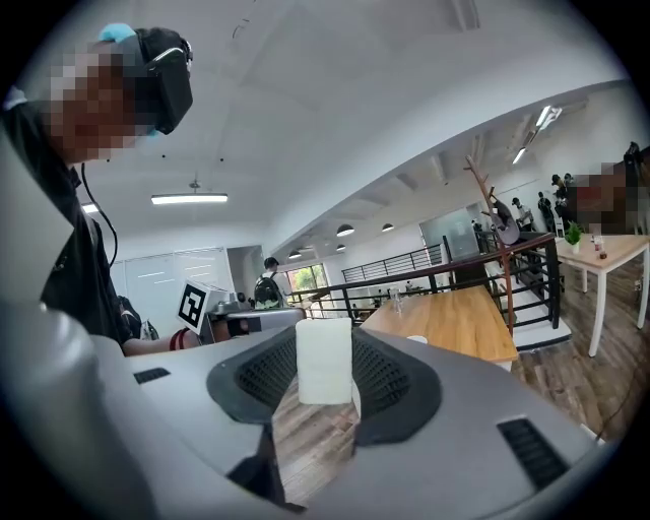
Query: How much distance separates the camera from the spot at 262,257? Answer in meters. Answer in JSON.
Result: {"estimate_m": 3.50}
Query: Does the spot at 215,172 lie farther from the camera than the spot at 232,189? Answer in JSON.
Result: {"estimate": false}
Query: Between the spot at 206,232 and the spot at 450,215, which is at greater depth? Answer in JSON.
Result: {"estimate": "spot at 450,215"}
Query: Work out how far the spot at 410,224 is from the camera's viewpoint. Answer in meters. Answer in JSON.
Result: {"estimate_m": 6.13}
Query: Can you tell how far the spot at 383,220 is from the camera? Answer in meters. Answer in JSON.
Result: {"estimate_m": 6.67}
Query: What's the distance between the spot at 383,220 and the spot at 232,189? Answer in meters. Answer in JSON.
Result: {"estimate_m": 5.98}
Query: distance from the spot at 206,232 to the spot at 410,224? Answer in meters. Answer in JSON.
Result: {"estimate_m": 7.10}
